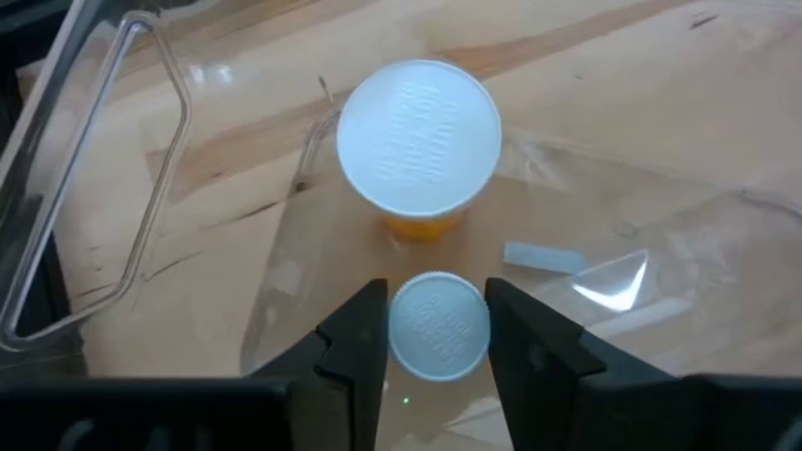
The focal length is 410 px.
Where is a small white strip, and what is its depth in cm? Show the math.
Pixel: (544, 256)
Edge pixels: (504, 252), (585, 265)
Apparent size = √((585 − 504)² + (265 − 252)²) = 82 px
Actual size ≈ 3.3 cm
Distance = focal length × actual size / apparent size = 410 × 3.3 / 82 = 16.5 cm
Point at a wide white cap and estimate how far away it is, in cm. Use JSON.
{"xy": [420, 138], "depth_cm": 10.7}
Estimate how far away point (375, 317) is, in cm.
8.1
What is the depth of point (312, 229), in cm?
17.5
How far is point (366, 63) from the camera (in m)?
0.185
